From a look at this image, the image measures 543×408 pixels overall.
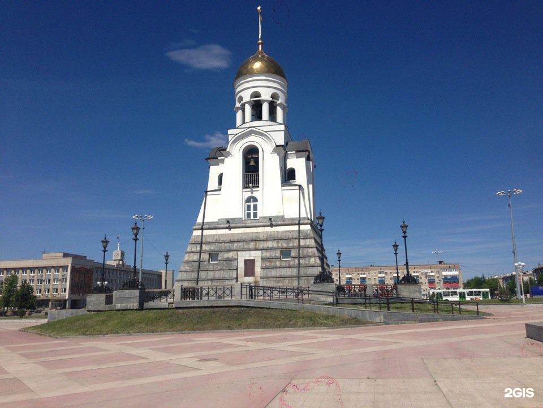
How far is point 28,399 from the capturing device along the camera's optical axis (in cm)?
853

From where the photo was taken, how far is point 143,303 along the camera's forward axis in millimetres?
25172

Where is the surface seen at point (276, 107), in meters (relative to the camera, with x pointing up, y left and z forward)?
(8.77, -0.49, 40.38)

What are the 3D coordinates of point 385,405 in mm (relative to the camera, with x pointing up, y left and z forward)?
(-3234, -1833, 7145)

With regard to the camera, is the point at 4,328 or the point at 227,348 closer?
the point at 227,348

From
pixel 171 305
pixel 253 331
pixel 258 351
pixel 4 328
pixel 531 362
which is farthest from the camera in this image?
pixel 4 328

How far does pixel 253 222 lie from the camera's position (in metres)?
36.4

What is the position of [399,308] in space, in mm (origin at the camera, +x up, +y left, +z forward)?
(-5745, -7052, 24453)

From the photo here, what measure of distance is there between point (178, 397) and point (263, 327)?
12.3m

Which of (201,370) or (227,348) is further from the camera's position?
(227,348)

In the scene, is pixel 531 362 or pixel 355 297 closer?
pixel 531 362

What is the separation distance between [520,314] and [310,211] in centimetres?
1768

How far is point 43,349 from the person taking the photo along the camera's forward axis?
16766 mm

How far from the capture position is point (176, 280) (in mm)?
35531

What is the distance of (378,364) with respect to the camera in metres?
10.5

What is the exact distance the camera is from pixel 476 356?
1087 cm

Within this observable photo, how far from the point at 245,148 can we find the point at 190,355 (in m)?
27.2

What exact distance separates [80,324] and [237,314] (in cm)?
829

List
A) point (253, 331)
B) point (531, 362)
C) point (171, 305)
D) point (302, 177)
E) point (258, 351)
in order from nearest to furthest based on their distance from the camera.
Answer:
point (531, 362) < point (258, 351) < point (253, 331) < point (171, 305) < point (302, 177)

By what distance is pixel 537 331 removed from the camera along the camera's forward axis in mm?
13094

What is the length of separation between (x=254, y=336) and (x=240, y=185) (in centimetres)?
2136

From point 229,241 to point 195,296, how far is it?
7440 millimetres

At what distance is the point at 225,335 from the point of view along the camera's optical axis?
61.0 ft
